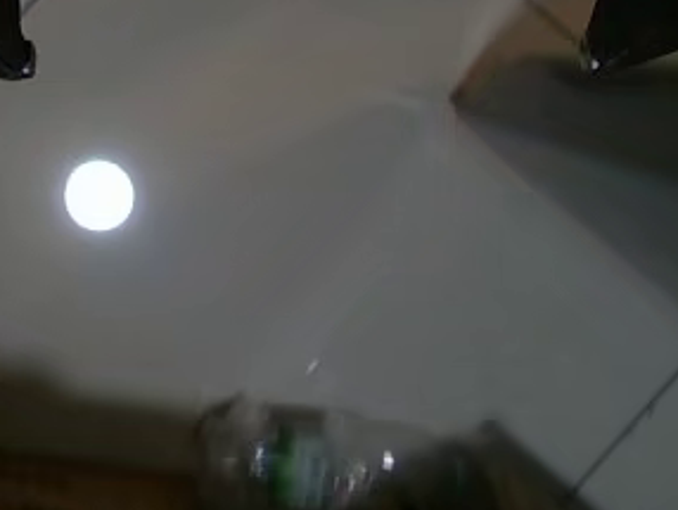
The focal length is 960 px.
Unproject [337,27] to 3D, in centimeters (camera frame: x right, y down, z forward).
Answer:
(-0.1, -16.3, 67.9)

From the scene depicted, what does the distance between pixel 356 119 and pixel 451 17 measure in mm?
101

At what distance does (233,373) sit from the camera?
734mm

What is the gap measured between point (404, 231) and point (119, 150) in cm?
21.8

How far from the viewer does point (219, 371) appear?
0.732m

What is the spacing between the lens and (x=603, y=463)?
2.753ft

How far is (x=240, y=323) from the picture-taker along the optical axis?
726 mm

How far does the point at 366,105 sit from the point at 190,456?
295 millimetres

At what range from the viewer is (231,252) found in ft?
2.336

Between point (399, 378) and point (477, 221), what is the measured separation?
0.440 feet

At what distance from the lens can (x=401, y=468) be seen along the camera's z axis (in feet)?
2.498

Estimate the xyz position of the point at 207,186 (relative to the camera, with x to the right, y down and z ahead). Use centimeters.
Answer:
(-9.7, -5.1, 69.9)

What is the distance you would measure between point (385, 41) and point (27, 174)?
27.6cm

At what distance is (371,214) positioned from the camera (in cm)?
71.9

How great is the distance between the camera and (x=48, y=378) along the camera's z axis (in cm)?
71.3

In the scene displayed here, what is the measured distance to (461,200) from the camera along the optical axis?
2.381 ft

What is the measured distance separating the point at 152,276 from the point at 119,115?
0.122m

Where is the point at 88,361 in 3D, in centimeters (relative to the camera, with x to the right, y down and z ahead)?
(-18.7, 7.9, 71.5)
